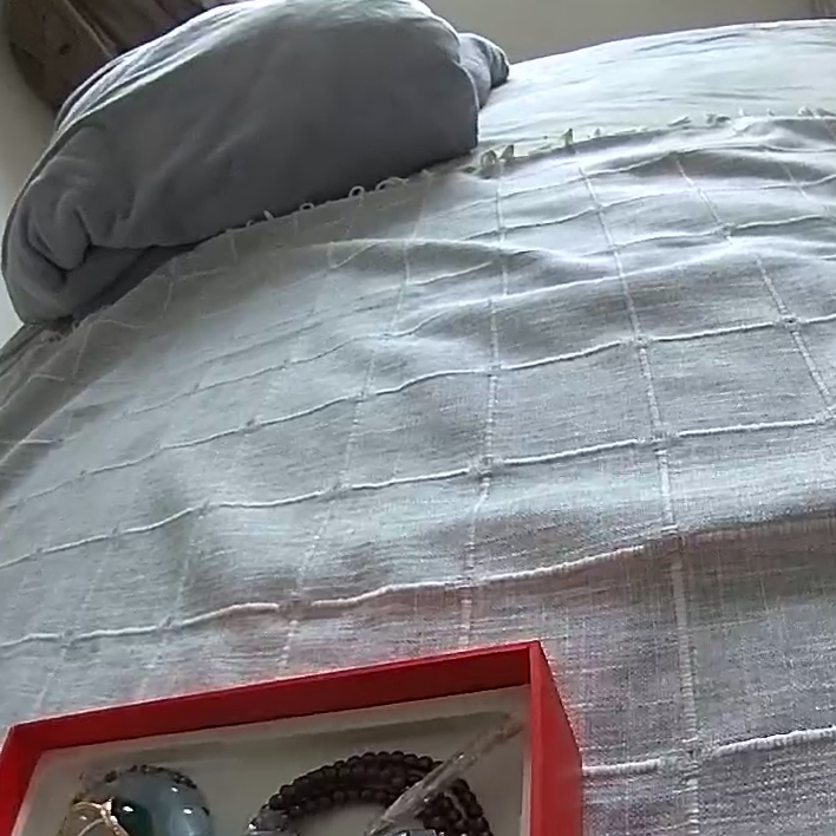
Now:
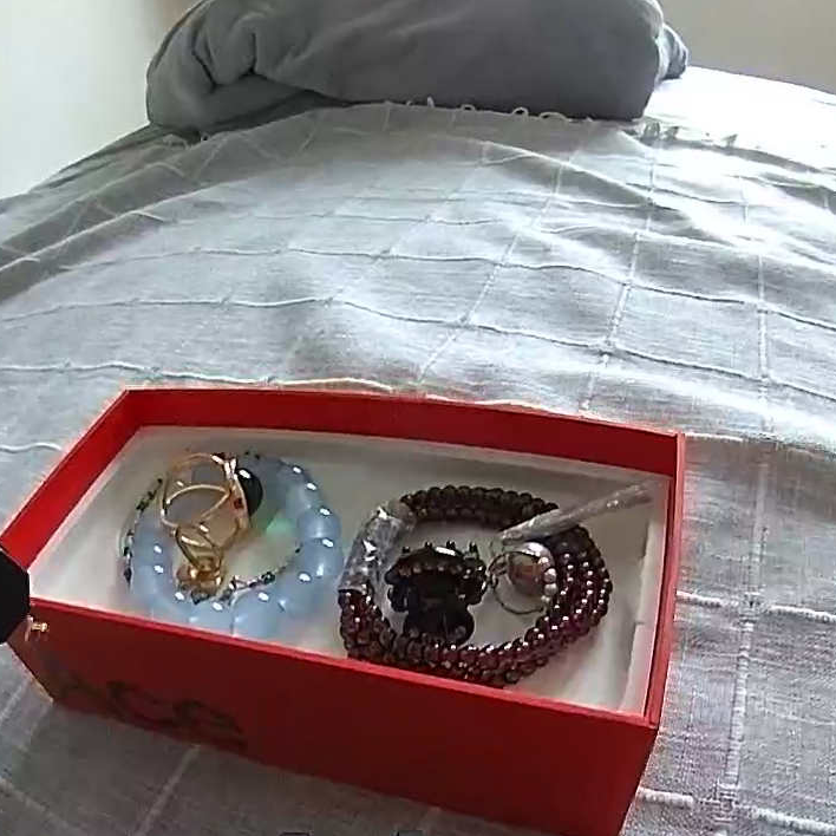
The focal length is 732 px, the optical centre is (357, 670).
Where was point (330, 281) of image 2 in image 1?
[204, 480]
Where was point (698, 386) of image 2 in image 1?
[589, 482]
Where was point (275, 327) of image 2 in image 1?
[164, 553]
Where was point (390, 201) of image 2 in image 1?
[250, 352]
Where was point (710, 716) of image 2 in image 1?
out of view
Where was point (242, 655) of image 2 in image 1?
out of view
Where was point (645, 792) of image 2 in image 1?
out of view
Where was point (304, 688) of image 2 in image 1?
out of view
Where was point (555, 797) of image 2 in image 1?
out of view
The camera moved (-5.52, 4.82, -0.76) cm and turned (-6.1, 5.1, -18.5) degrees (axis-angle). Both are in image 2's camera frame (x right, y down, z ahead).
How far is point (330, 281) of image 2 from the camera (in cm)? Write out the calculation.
Same point in image 1: (204, 480)
Lens distortion: too large to triangulate
Depth by eye ≈ 36.0 cm
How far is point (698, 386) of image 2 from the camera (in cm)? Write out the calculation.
Same point in image 1: (589, 482)
Lens distortion: too large to triangulate
Depth by eye ≈ 25.9 cm
